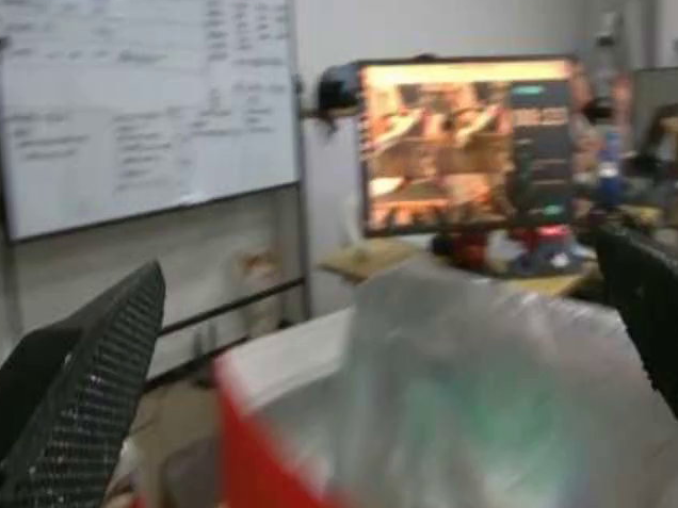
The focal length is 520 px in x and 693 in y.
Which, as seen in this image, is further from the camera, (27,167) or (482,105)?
(27,167)

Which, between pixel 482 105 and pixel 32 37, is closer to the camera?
pixel 482 105

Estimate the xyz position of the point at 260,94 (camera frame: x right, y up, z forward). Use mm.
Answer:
(-403, 623, 2649)

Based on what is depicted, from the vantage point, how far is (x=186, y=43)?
7.798 feet

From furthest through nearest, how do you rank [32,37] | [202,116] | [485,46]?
[485,46] → [202,116] → [32,37]

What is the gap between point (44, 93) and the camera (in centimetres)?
203.8

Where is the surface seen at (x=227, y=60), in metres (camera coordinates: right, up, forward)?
(-0.548, 0.721, 2.516)

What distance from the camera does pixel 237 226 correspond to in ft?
9.270

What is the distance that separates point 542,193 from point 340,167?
1.775 metres

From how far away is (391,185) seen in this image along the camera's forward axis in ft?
4.315

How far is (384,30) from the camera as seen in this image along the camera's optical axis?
127.16 inches

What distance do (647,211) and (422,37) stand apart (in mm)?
1839

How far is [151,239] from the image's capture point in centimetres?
253.2

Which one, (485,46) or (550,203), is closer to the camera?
(550,203)

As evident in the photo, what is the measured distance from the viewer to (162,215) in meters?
2.546

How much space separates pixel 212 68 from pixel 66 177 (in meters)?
0.763

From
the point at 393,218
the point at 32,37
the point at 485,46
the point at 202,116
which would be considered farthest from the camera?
the point at 485,46

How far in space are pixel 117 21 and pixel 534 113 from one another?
5.759 feet

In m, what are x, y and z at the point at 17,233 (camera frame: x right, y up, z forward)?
(-1.281, 0.061, 2.043)

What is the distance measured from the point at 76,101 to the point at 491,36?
9.869 ft

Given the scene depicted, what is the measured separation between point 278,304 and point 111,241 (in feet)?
3.171

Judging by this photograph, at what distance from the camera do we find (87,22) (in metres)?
2.112

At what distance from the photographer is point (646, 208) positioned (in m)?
2.040
